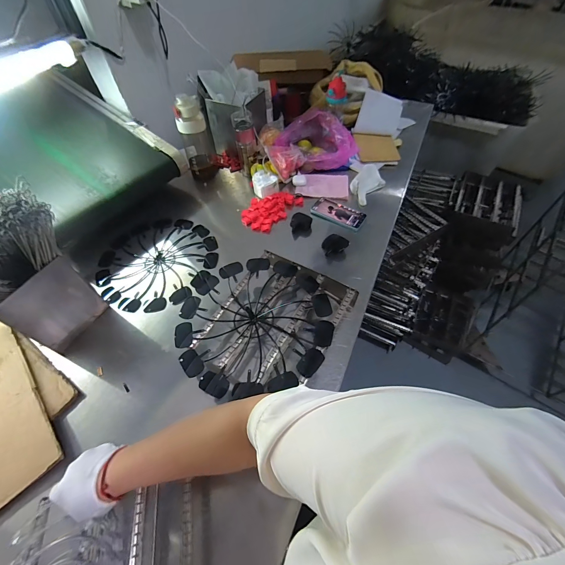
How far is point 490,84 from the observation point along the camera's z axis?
1.383 m

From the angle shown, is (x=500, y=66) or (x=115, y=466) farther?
(x=500, y=66)

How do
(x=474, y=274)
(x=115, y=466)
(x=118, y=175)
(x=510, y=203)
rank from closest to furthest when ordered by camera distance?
(x=115, y=466), (x=118, y=175), (x=510, y=203), (x=474, y=274)

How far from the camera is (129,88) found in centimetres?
93.2

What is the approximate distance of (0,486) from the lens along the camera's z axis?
49.7 centimetres

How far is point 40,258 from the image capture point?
534 millimetres

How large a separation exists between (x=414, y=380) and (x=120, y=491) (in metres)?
1.359

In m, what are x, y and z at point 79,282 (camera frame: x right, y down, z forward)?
(-0.478, 0.000, 0.671)

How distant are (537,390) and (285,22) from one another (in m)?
2.671

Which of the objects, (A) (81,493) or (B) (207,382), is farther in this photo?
(B) (207,382)

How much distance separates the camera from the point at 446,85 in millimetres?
1379

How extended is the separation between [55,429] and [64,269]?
0.329 meters

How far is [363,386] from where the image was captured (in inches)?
55.76

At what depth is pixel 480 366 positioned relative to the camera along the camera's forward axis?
1351 millimetres

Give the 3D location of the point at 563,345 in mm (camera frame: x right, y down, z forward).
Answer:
(1353, 303, 1377)

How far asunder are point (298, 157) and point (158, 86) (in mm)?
562

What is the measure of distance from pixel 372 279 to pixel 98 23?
103.5 centimetres

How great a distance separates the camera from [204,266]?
0.794 meters

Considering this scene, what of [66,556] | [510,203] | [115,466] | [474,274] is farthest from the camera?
[474,274]

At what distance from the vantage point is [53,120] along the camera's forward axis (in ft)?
2.884

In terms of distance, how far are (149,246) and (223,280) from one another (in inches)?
12.89

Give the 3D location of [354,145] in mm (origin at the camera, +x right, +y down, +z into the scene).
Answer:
(239, -456, 949)

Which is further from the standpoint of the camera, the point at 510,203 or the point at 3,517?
the point at 510,203
